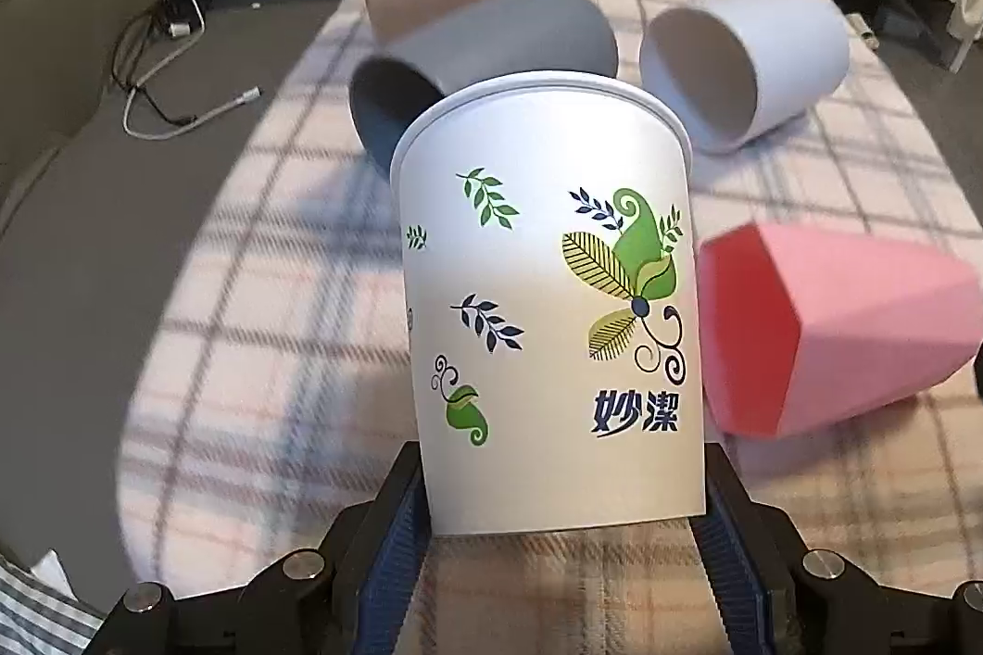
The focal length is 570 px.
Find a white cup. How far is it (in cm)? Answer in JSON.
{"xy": [543, 193], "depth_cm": 9.4}
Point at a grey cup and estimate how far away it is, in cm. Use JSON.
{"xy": [533, 25], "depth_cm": 20.4}
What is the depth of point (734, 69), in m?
0.227
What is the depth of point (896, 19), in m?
1.502
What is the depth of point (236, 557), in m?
0.142
